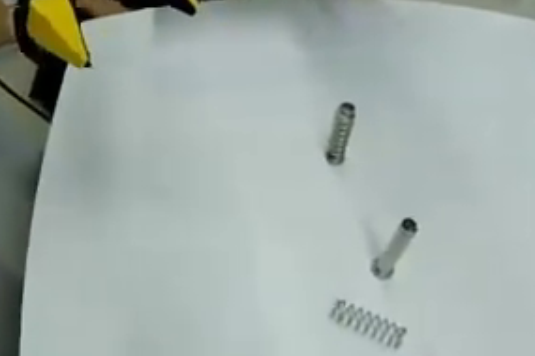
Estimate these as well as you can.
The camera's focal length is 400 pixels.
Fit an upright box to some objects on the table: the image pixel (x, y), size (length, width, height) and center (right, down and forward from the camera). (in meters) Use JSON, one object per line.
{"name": "metal pin", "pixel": [344, 117], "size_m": [0.014, 0.010, 0.055], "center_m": [0.057, -0.032, 0.314]}

